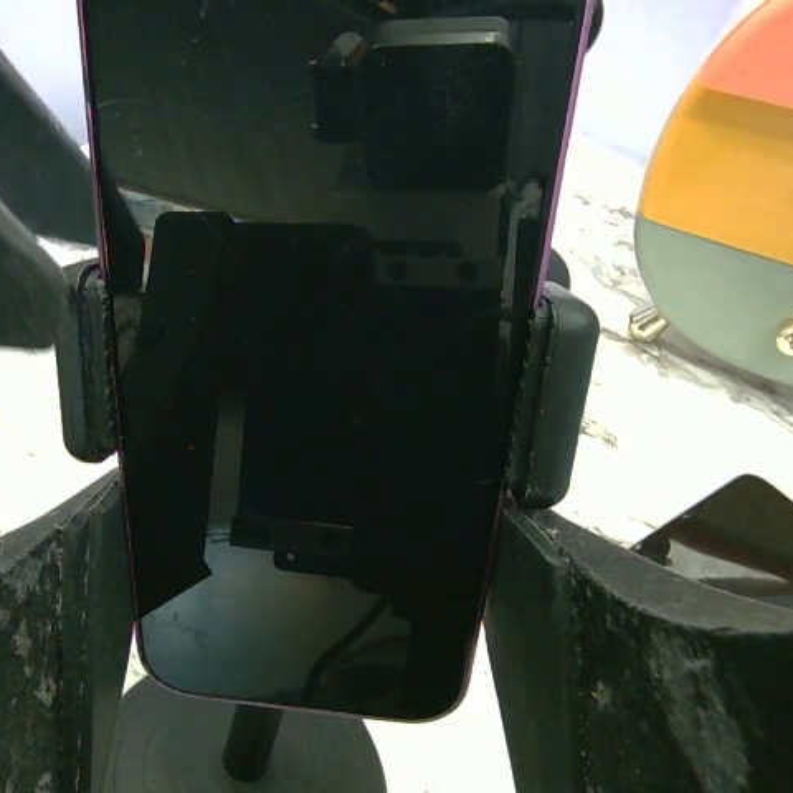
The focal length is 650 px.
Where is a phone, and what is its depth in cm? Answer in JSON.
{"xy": [332, 169], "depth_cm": 9.8}
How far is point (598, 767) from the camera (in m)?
0.076
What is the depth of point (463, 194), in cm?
9.7
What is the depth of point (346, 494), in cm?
11.8
